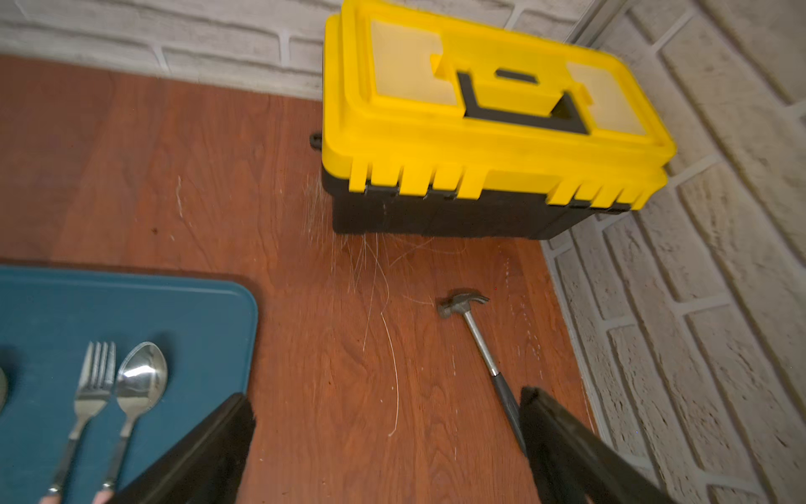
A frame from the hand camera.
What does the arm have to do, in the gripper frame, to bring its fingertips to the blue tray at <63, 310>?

left 0.302 metres, down 0.074 metres and forward 0.141 metres

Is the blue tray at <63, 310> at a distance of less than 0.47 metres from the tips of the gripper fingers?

yep

